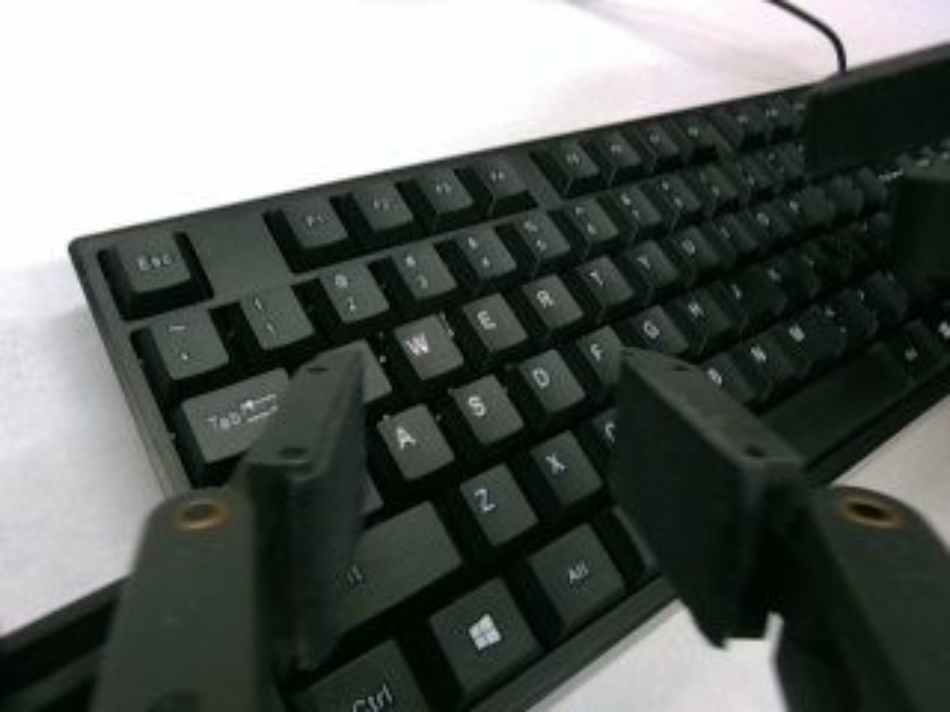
How far is the space bar at pixel (x=820, y=416) from where the picture was taken (centimeters)?
About 17.4 centimetres
Tell me how far into the scene the key at pixel (x=568, y=582) sits, measured from the camera. Report lengths in centimeters.
About 13.0 centimetres
Check whether the width of the key at pixel (x=568, y=582) is under 4 centimetres.
Yep
